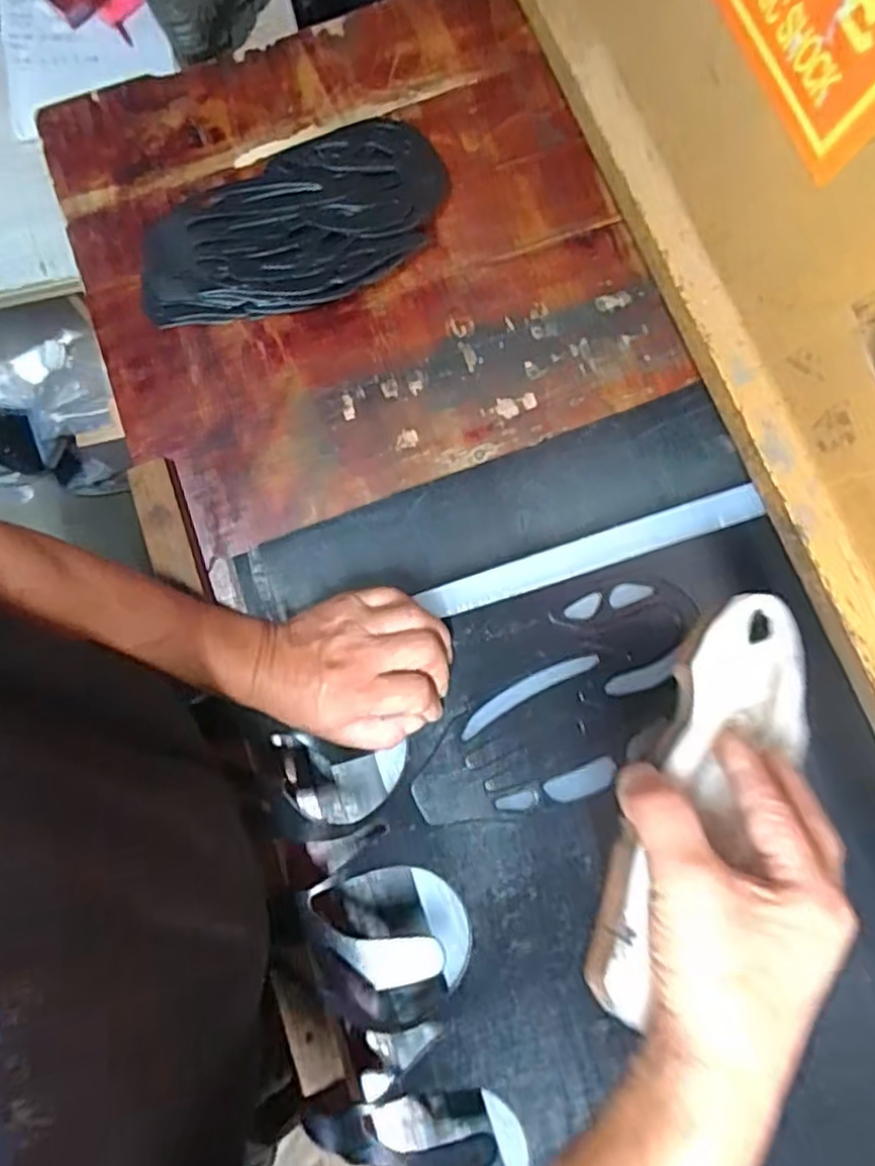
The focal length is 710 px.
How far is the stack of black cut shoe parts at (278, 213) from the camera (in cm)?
59.0
